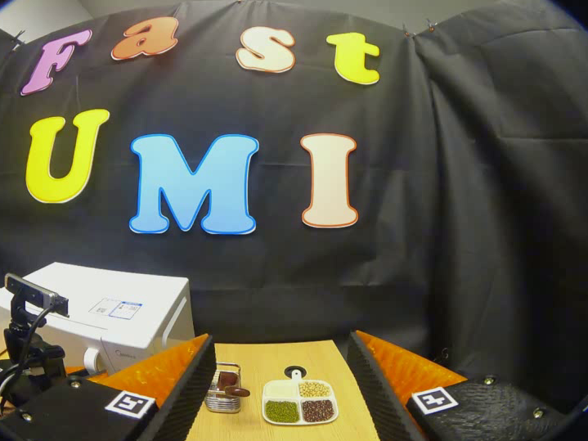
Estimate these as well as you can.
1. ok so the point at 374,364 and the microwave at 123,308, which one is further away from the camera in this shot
The microwave at 123,308.
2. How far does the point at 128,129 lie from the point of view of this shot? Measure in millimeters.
About 538 millimeters.
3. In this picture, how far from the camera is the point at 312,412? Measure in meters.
About 0.360 meters.
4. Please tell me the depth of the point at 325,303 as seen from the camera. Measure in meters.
About 0.680 meters.
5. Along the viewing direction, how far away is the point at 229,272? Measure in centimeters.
About 62.2 centimeters.
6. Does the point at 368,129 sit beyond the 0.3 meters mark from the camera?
Yes.
